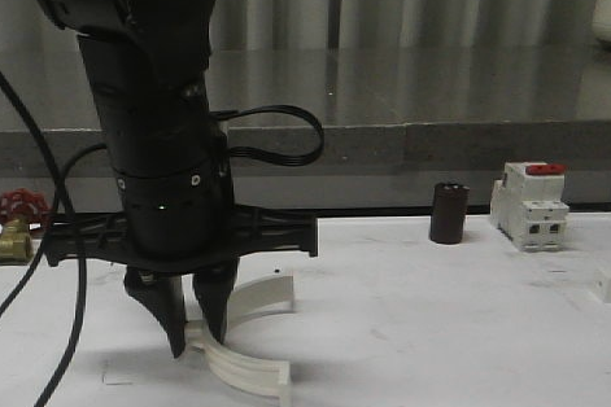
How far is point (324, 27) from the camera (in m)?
1.199
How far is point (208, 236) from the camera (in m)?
0.353
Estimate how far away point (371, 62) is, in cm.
127.8
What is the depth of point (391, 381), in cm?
40.2
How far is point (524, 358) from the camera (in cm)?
42.3
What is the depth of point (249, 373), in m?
0.372
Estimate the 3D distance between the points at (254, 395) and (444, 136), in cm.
36.6
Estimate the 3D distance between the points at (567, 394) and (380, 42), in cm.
104.2
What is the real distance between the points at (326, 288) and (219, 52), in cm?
82.4
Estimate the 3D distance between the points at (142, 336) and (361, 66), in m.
0.958
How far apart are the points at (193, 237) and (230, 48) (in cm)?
102.8
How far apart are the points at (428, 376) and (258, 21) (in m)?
0.945
